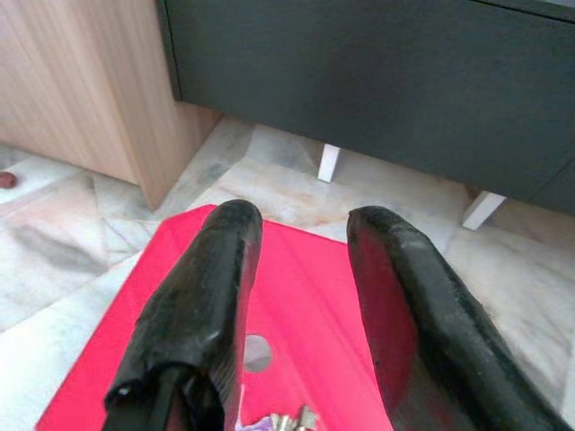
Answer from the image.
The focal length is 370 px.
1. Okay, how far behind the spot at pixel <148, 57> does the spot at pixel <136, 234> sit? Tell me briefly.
Roughly 16.7cm.
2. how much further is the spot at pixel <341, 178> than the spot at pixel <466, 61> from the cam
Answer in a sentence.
My estimate is 44.0cm.
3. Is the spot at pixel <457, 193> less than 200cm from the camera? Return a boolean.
True
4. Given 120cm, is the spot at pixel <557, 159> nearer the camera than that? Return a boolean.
True
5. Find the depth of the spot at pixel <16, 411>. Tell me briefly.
61.9cm, roughly.
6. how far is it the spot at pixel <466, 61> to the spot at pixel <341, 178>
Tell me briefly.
About 47.8cm.
